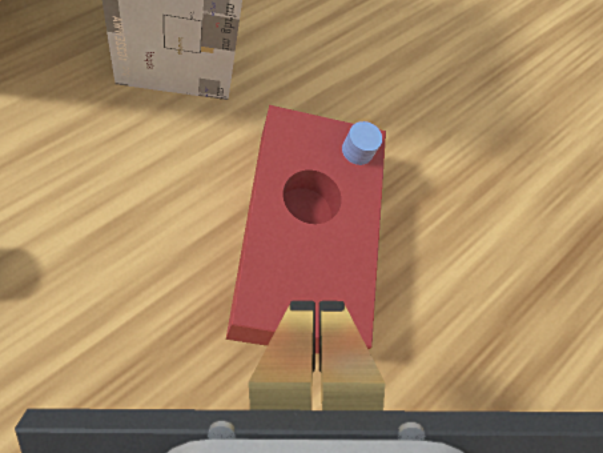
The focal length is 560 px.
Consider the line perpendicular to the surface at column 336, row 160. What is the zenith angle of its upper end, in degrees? 1
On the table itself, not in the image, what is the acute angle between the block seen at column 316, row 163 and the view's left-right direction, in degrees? 83
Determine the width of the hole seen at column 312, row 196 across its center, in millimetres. 25
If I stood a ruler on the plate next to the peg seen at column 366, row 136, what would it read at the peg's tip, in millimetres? 12
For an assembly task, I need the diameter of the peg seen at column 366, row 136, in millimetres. 14
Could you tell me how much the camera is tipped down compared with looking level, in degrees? 65
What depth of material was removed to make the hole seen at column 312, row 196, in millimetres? 17
